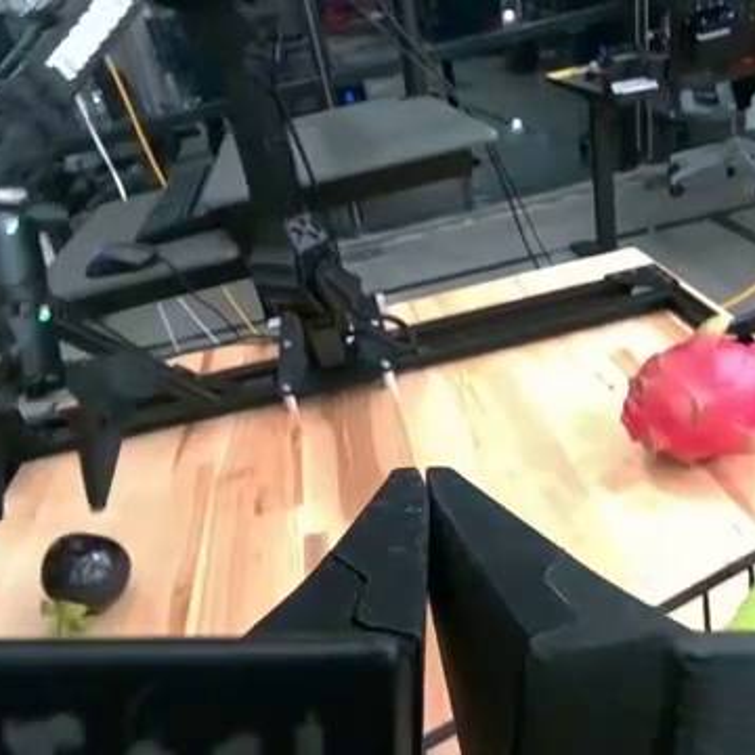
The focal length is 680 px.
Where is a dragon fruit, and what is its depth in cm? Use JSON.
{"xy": [701, 401], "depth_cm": 47.0}
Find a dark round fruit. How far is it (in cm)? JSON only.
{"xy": [87, 563], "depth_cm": 48.8}
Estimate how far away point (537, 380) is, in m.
0.66
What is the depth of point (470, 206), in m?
3.72
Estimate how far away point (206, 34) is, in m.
0.58
